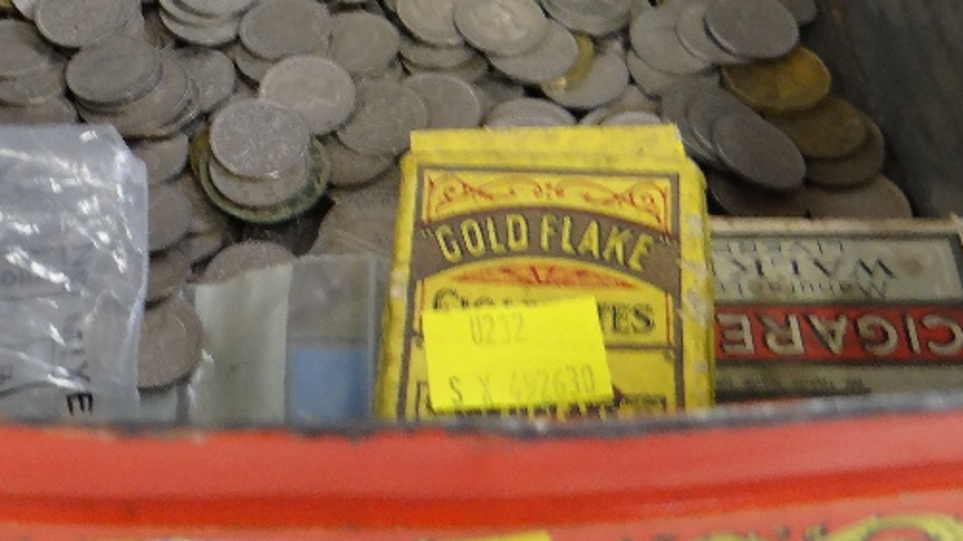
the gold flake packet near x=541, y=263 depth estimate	307 mm
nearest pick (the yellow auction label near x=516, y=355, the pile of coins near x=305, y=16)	the yellow auction label
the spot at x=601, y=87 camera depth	404 mm
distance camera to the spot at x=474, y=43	406 mm
